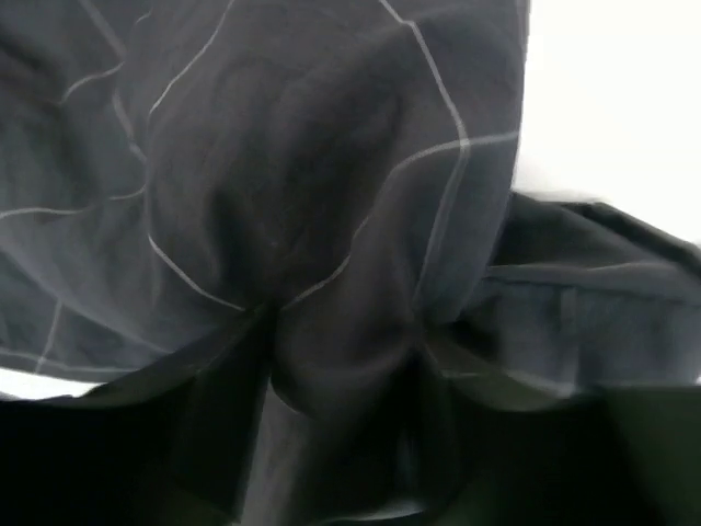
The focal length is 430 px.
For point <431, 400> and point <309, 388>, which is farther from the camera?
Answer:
Point <309, 388>.
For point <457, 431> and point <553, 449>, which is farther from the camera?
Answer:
Point <457, 431>.
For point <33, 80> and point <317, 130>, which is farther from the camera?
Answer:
Point <33, 80>.
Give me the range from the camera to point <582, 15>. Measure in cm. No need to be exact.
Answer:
21 cm.
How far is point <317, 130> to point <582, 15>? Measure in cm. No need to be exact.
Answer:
17 cm.
